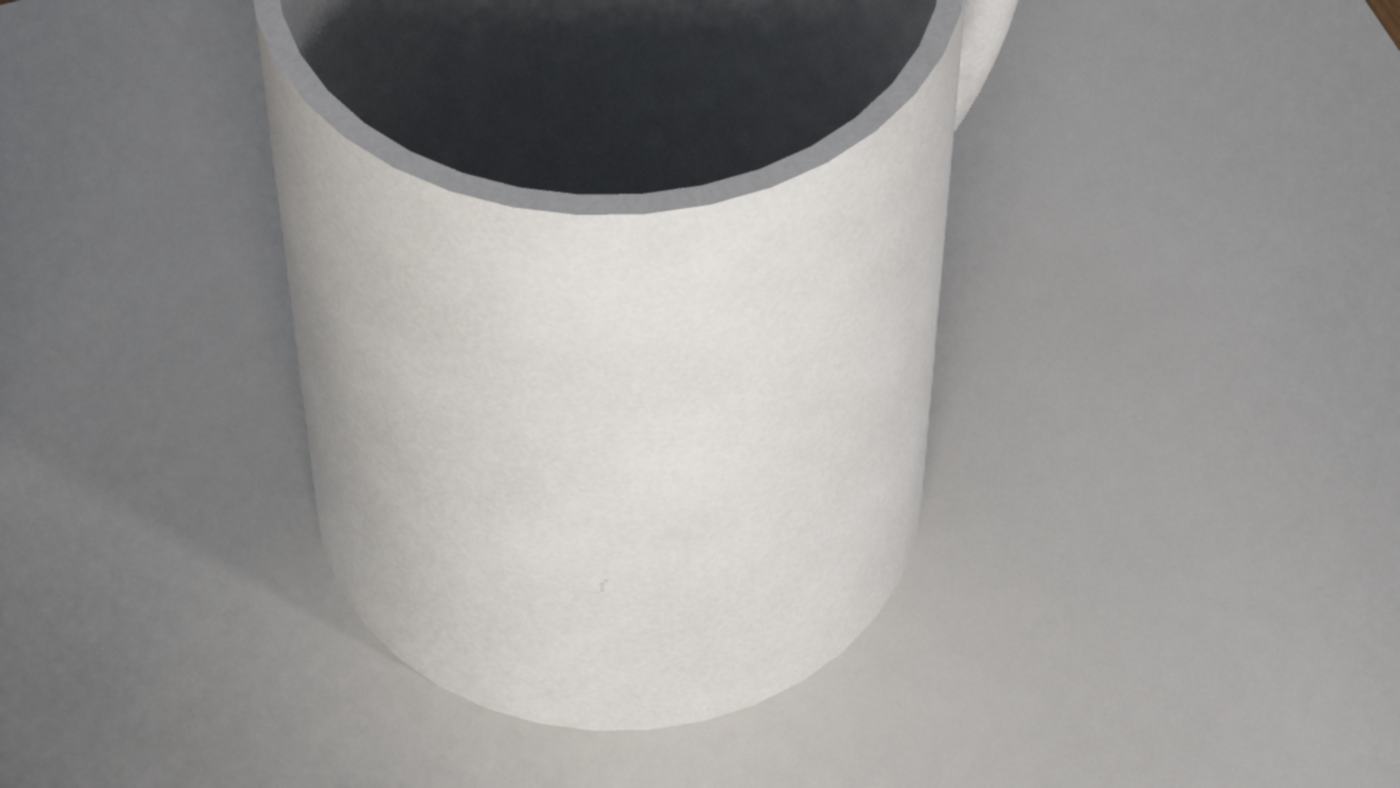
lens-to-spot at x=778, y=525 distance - 44.2 centimeters
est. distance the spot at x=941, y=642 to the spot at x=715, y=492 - 5.8 centimeters
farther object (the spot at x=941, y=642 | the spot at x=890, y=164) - the spot at x=941, y=642
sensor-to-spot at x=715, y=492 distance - 43.1 centimeters
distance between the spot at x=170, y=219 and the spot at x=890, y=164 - 15.2 centimeters
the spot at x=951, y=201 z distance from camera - 52.6 centimeters
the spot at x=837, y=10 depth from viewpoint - 46.0 centimeters
